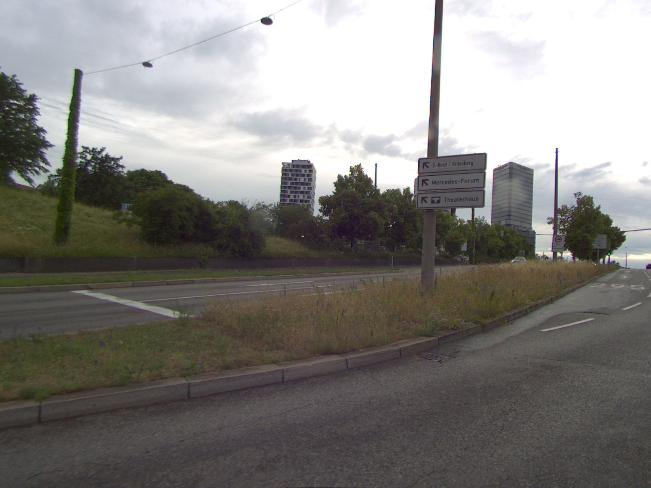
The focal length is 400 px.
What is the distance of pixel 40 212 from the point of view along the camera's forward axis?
27228mm

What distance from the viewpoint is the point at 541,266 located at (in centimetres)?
2213

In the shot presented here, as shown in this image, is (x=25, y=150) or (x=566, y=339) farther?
(x=25, y=150)

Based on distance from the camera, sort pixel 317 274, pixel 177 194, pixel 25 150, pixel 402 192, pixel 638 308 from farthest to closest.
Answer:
pixel 402 192 > pixel 25 150 > pixel 177 194 > pixel 317 274 > pixel 638 308

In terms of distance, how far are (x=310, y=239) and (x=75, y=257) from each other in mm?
22575

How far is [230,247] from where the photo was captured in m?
31.3

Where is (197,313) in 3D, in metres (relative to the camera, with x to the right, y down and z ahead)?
(-2.74, 1.44, 8.58)

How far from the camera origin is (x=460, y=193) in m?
11.7

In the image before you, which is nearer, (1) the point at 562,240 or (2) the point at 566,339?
(2) the point at 566,339

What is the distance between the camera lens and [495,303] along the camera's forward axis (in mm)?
10238

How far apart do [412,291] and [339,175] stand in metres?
38.0

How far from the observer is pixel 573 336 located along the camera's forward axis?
7622 mm

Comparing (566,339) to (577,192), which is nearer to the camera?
(566,339)

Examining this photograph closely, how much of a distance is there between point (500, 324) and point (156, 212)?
25.4 m

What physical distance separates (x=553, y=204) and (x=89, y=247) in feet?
132

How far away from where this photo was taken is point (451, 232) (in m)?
68.5

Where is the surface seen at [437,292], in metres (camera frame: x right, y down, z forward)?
(3.04, 1.27, 10.89)

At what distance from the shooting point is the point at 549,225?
45.1m

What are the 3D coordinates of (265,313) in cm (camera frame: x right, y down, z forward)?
(-111, 123, 739)

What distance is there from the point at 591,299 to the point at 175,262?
23.6 metres

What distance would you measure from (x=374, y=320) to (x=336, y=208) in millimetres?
38100

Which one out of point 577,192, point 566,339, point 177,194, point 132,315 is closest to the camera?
point 566,339

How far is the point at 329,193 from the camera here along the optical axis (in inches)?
1958
